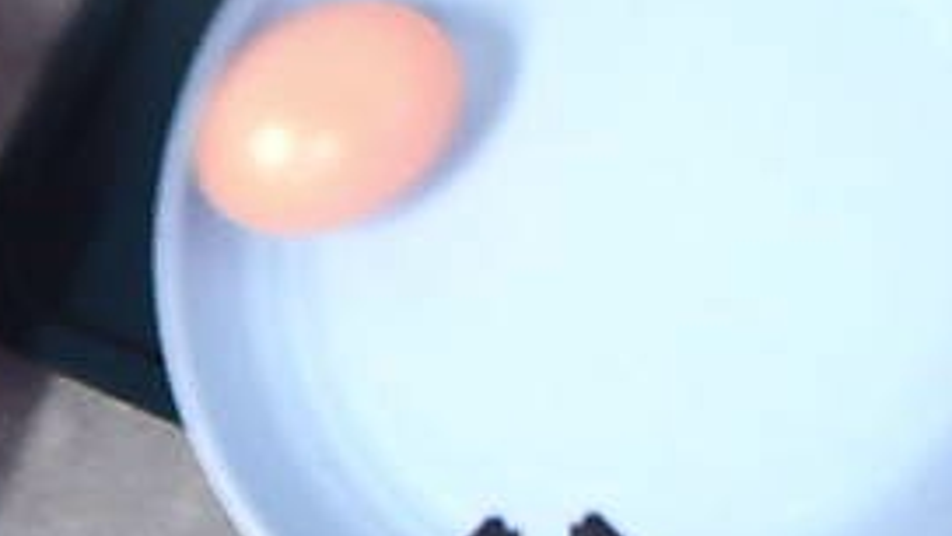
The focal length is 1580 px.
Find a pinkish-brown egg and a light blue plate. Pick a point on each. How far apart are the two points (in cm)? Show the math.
Pinkish-brown egg: at (334, 113), depth ≈ 31.5 cm
Light blue plate: at (775, 275), depth ≈ 32.6 cm
Gap in the image plane ≈ 9.5 cm
Depth gap = 32.6 - 31.5 = 1.1 cm
Straight-line distance = √(gap in the image plane² + depth gap²) = √(9.5² + 1.1²) = 9.6 cm
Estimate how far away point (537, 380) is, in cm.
33.0
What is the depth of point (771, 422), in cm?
31.8
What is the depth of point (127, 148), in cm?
36.8
